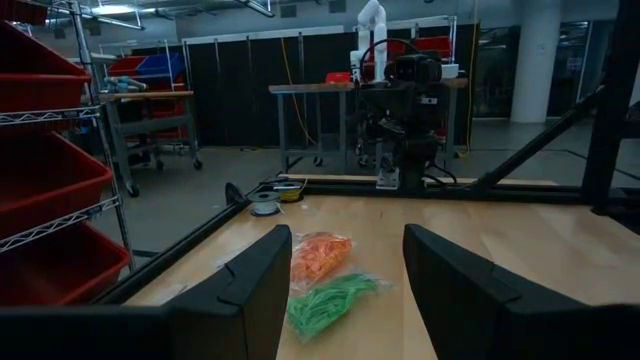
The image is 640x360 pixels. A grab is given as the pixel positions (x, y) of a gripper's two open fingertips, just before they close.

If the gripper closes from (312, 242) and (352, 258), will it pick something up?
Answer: Yes

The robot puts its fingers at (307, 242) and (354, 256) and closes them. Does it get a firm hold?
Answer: Yes

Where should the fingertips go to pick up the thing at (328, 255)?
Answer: [[292, 251], [343, 264]]

